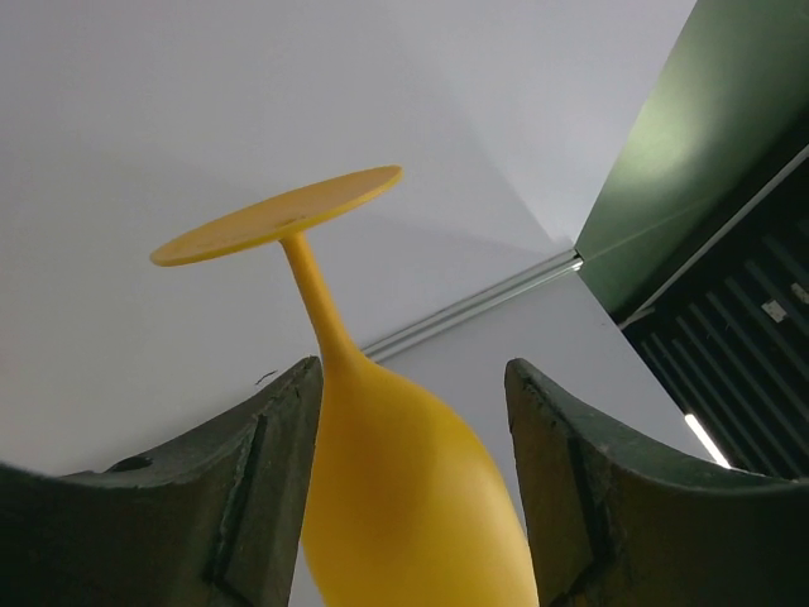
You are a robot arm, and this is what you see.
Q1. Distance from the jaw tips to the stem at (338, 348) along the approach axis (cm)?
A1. 1.7 centimetres

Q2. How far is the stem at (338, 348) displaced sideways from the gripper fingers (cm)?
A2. left by 2.6 centimetres

